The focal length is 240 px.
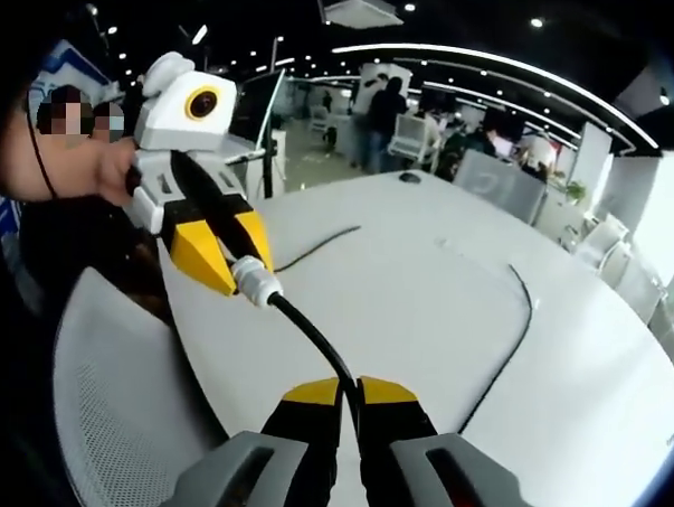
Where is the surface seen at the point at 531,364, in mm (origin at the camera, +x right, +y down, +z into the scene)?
(342, 190, 275)

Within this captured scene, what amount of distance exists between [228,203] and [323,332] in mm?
246

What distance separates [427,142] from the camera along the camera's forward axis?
8.503ft

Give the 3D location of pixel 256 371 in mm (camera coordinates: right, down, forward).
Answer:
(-106, 151, 268)

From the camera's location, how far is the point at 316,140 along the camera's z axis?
4.288 m

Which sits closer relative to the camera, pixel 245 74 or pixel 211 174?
pixel 211 174

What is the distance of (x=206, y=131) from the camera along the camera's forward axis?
14.1 centimetres

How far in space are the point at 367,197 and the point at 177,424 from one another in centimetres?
74.5

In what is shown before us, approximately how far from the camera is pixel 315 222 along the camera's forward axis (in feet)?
1.931

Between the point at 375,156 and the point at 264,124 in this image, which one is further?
the point at 375,156

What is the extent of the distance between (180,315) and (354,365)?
0.946ft

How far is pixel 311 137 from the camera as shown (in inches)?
170.17

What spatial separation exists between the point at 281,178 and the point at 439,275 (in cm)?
202.6

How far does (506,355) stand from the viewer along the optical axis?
0.296 m

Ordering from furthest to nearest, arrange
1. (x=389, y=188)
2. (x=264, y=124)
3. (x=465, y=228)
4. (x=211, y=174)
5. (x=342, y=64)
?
(x=342, y=64), (x=389, y=188), (x=465, y=228), (x=264, y=124), (x=211, y=174)

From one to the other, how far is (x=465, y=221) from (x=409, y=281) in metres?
0.423

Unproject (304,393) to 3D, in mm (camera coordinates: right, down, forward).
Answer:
(-13, 55, 81)

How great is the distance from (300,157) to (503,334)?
4.045 m

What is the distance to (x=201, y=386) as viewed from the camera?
0.767 ft

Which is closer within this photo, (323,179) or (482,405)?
(482,405)

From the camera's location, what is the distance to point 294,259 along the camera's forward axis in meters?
0.461

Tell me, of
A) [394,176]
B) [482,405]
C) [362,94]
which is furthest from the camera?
[362,94]

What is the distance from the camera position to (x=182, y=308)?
33.0 centimetres
